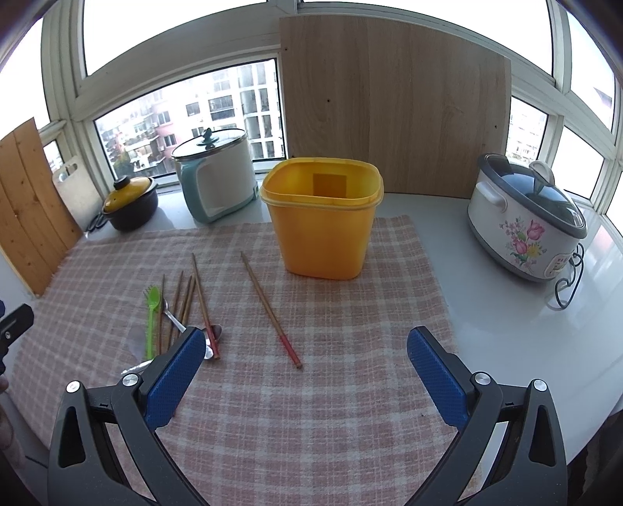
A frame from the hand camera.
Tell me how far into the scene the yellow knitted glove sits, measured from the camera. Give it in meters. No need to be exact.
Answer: no yellow knitted glove visible
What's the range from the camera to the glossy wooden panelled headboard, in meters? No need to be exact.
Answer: no glossy wooden panelled headboard in view
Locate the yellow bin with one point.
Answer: x=322, y=217
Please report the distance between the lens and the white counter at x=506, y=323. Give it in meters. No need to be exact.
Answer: approximately 0.26 meters
